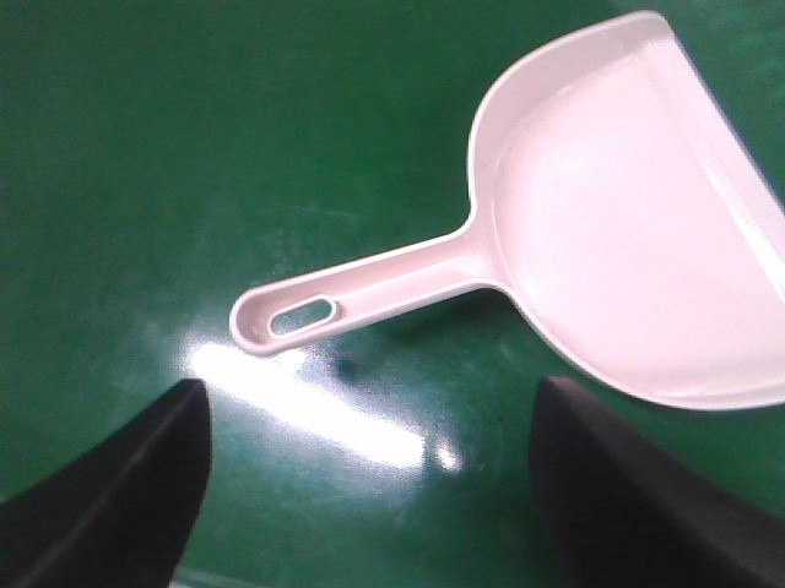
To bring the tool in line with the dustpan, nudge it right.
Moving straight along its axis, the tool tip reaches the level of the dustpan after 0.23 metres.
